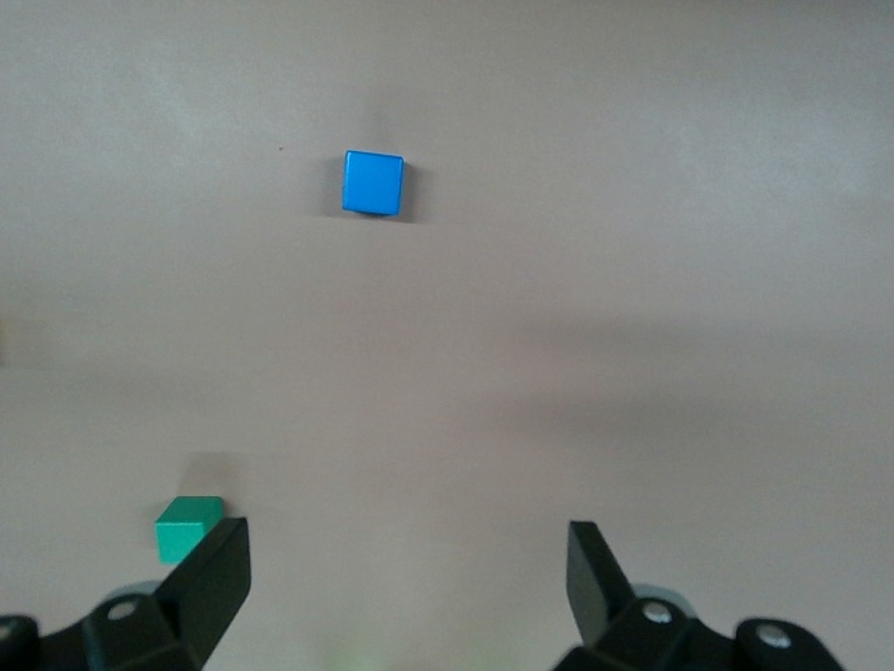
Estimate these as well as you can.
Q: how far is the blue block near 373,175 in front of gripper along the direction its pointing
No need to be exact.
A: 32 cm
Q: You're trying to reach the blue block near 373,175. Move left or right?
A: left
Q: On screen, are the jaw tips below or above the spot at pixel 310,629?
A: above
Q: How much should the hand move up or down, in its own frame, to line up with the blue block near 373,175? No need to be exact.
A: 16 cm up
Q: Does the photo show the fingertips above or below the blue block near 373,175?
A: below
